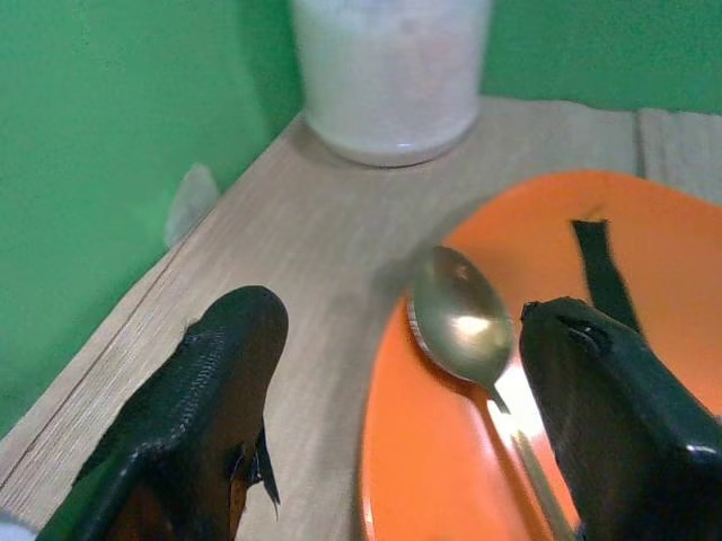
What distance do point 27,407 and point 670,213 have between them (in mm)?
306

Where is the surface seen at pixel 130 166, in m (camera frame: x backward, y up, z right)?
(-0.202, 0.046, -0.103)

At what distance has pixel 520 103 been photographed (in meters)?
0.316

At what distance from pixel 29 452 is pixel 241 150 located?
0.177m

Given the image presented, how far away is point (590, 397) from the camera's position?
0.238ft

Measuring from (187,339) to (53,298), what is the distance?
0.146 m

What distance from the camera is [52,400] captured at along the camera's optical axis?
19.4cm

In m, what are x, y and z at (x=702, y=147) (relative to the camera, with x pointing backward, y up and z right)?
(-0.280, 0.075, 0.207)

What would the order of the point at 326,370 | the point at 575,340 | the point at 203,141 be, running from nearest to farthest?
1. the point at 575,340
2. the point at 326,370
3. the point at 203,141

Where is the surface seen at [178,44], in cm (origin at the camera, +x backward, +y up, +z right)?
(-20.7, 10.2, -8.4)

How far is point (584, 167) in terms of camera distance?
0.276 meters

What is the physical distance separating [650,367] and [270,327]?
0.208 ft

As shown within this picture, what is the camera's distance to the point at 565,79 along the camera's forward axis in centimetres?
30.3

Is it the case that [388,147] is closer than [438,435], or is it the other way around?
[438,435]

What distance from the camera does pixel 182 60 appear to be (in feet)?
0.695

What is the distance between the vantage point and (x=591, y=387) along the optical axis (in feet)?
0.237

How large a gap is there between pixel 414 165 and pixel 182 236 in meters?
0.139

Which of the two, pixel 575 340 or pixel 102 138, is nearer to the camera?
pixel 575 340

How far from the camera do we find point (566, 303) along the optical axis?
88 mm

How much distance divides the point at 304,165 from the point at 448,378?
160mm

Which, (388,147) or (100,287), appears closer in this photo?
(100,287)

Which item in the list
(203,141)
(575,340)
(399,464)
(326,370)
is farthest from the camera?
(203,141)

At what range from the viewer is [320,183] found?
270 millimetres
